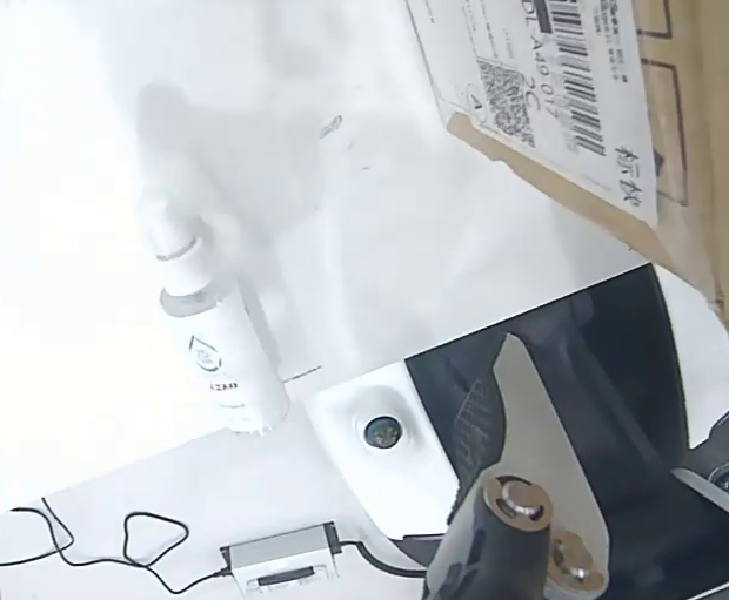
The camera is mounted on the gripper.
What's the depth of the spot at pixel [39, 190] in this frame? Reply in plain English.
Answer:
That's 23.8 cm.
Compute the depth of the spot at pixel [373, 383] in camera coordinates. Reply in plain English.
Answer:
71.6 cm or so.
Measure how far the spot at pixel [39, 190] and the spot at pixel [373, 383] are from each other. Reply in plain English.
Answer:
Just about 52.8 cm.
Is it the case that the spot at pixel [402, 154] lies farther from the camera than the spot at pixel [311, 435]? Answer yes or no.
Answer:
no
